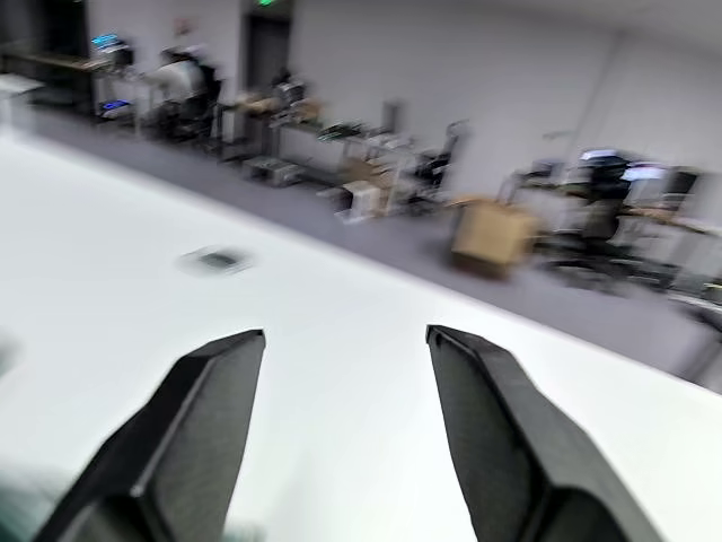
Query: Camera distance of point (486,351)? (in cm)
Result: 7 centimetres.
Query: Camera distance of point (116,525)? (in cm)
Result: 5 centimetres.
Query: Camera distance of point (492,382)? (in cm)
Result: 6 centimetres.
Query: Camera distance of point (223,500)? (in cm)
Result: 7 centimetres.
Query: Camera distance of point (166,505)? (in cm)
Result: 5 centimetres.
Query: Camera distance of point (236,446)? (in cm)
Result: 8 centimetres.
